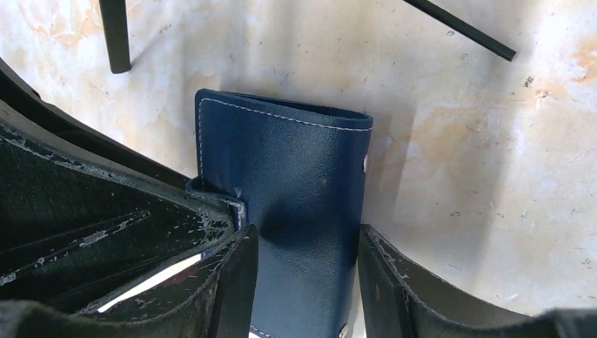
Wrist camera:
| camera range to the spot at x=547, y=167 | 11.2cm |
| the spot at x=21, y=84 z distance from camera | 14.0cm |
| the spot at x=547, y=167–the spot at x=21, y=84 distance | 18.1cm |
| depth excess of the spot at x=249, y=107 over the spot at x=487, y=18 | 3.0cm |
